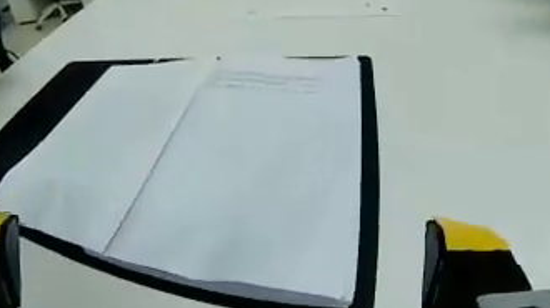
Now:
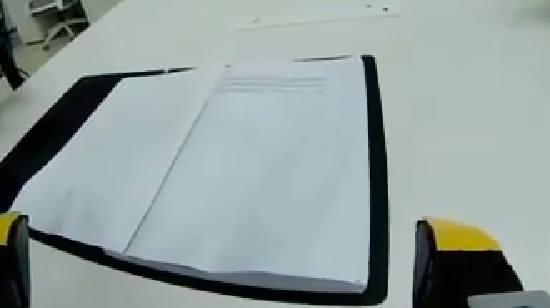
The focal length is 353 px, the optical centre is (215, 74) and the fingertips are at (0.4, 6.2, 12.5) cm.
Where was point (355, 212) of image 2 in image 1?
[344, 221]
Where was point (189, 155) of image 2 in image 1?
[175, 152]
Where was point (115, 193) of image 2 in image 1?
[98, 188]
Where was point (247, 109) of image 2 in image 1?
[237, 105]
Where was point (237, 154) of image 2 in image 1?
[225, 153]
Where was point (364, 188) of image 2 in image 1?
[354, 196]
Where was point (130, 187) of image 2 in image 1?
[114, 182]
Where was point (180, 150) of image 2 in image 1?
[166, 146]
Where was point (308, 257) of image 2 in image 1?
[294, 266]
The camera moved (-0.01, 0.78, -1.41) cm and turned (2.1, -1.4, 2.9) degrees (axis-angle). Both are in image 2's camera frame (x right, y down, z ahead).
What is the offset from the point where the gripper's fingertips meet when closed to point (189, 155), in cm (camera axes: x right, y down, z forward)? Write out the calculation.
In image 1: (175, 152)
Lens distortion: small
With the camera's turn undone = (175, 152) rotated by (-2.1, 1.4, -2.9) degrees = (188, 167)
Parallax in y = 167 - 155 = 12 px
Pixels from centre = 167 - 74 = 93 px
Depth = (focal length * move down - pixels from centre * move ahead) / parallax = (353 * 0.78 - 93 * (-1.41)) / 12 = (275.34 - (-131.13)) / 12 = 406.47 / 12 = 33.9 cm
Right of the camera ~ -2.6 cm
Down from the camera ~ 8.0 cm
Offset = (right, down, depth) - fingertips = (-2.6, 8.0, 33.9) - (0.4, 6.2, 12.5) = (-3.0, 1.8, 21.4) cm
Between the fingers? no
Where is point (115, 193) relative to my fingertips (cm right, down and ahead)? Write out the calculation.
In image 1: (98, 188)
Lens distortion: large, but it mostly cancels out here
With the camera's turn undone = (98, 188) rotated by (-2.1, 1.4, -2.9) degrees = (112, 207)
Parallax in y = 207 - 193 = 14 px
Pixels from centre = 207 - 74 = 133 px
Depth = (focal length * move down - pixels from centre * move ahead) / parallax = (353 * 0.78 - 133 * (-1.41)) / 14 = (275.34 - (-187.53)) / 14 = 462.87 / 14 = 33.1 cm
Right of the camera ~ -10.0 cm
Down from the camera ~ 12.1 cm
Offset = (right, down, depth) - fingertips = (-10.0, 12.1, 33.1) - (0.4, 6.2, 12.5) = (-10.4, 5.9, 20.6) cm
Between the fingers? no
